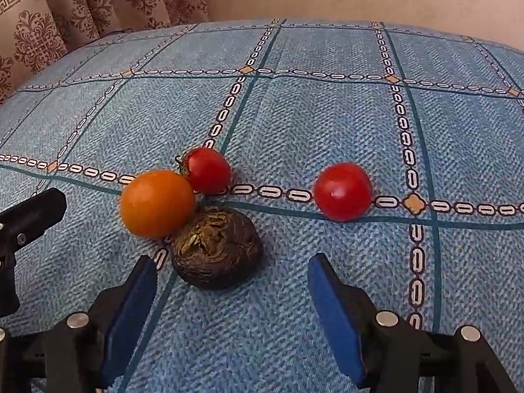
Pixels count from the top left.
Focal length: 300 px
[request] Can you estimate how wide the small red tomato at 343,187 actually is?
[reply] 2.8cm
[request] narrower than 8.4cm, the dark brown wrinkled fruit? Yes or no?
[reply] yes
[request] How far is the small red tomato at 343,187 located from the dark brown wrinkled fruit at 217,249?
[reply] 6.3cm
